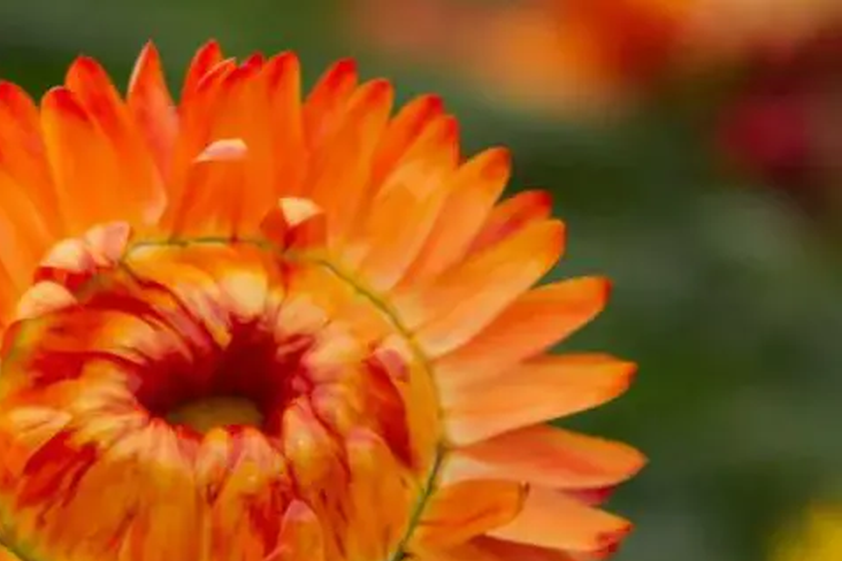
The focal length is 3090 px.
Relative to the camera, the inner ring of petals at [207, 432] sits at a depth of 0.199 m.
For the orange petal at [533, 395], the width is 0.004 m.
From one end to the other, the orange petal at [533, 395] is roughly 0.013 m.
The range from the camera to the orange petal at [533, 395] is 0.201 m.
